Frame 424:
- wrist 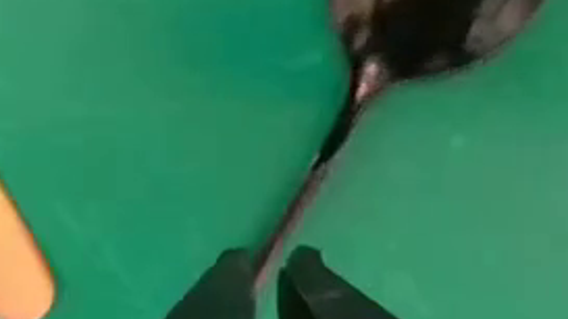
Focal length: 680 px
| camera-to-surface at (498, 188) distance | 6.8 in |
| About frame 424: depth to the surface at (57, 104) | 6.9 in |
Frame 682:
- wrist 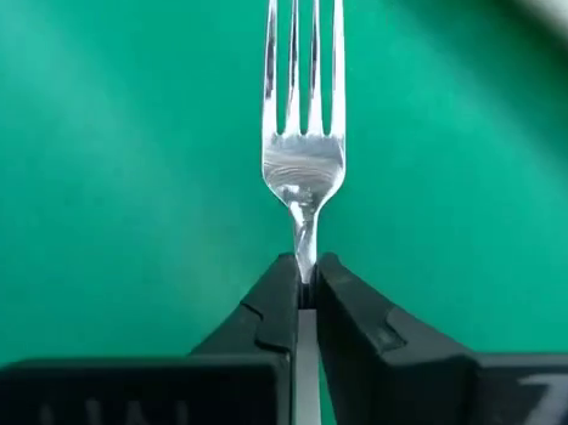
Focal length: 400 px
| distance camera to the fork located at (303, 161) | 4.5 in |
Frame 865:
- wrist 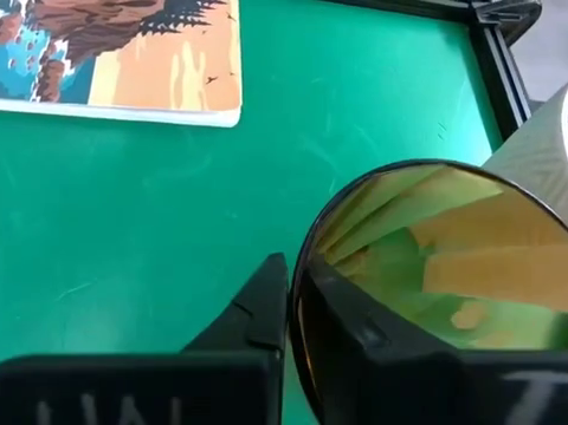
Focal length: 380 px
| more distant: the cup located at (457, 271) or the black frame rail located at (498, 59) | the black frame rail |
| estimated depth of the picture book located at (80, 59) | 12.5 in |
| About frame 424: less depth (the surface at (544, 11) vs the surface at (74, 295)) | the surface at (544, 11) |
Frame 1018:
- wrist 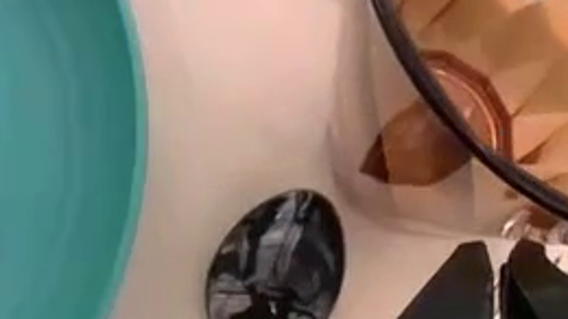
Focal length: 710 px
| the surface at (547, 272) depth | 3.4 in |
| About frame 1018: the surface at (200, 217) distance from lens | 9.4 in |
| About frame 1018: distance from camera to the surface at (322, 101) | 9.7 in |
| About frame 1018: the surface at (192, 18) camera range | 10.1 in |
